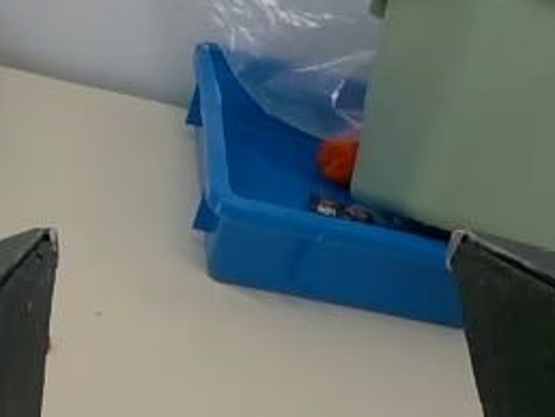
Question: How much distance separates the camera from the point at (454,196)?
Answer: I'd say 19.3 inches.

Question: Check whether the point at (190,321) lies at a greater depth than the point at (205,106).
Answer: No

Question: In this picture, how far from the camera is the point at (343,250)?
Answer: It's 19.3 inches away.

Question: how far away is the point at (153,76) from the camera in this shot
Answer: The depth is 26.1 inches.

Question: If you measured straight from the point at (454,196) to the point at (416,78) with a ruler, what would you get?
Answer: Straight line: 2.9 inches.

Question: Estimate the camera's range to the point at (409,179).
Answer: 19.3 inches, roughly.

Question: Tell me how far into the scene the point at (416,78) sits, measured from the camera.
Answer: Around 19.9 inches.

